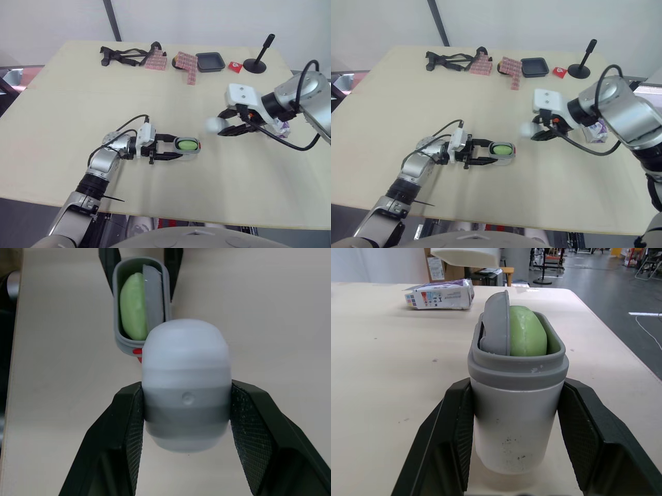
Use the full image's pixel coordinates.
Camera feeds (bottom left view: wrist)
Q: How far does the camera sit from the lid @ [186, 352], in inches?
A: I'd estimate 3.3 inches.
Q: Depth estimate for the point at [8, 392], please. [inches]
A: 8.7 inches, roughly.
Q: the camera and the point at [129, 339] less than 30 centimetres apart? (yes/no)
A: yes
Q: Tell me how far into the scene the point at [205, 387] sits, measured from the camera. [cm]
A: Its depth is about 8.3 centimetres.
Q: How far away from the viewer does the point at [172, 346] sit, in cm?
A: Depth: 8.6 centimetres.
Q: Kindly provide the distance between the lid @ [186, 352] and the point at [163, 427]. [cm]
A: Close to 3.4 centimetres.
